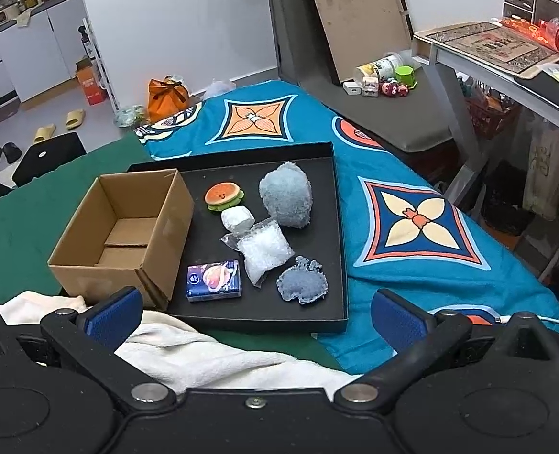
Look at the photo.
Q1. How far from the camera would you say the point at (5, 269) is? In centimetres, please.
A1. Its depth is about 54.7 cm.

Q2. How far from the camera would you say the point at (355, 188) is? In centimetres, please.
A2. Its depth is about 58.0 cm.

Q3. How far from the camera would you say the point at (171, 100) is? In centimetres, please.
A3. Its depth is about 151.5 cm.

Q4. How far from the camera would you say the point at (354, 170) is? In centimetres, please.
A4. Its depth is about 61.0 cm.

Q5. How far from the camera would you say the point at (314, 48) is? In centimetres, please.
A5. Its depth is about 90.4 cm.

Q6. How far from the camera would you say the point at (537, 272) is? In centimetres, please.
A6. Its depth is about 85.7 cm.

